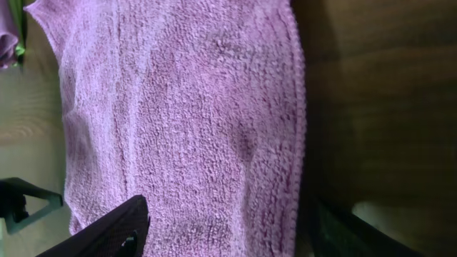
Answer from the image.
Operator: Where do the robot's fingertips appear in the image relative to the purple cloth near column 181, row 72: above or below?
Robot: Below
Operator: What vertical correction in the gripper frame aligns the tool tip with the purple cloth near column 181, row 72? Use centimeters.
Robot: 4.3 cm up
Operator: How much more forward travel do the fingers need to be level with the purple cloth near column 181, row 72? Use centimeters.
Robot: Approximately 7.1 cm
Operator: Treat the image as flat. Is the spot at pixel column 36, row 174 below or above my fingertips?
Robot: Above
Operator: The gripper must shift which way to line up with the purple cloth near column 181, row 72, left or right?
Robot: Left
